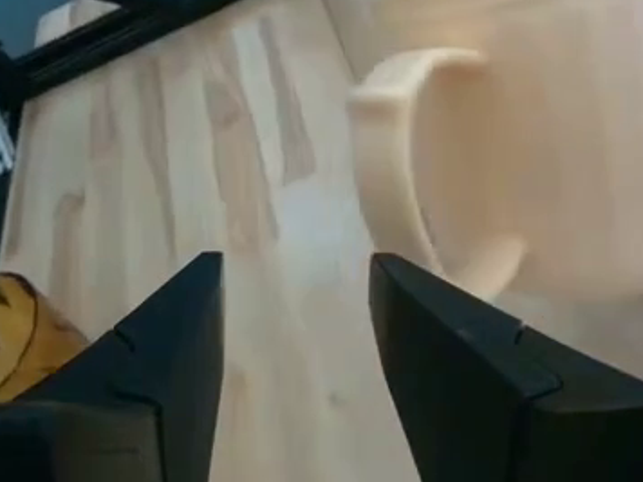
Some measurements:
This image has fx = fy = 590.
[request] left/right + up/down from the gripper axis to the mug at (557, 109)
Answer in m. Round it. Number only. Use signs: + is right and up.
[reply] (0.05, 0.03)
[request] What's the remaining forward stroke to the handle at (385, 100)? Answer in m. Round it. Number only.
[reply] 0.01
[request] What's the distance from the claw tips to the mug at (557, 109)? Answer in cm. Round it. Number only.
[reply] 6
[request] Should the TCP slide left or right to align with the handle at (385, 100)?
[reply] right
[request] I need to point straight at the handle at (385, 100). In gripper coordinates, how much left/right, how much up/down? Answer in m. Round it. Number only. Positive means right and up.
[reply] (0.01, 0.03)
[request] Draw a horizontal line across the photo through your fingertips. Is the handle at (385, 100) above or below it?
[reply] above
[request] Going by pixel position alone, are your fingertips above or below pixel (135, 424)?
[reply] above
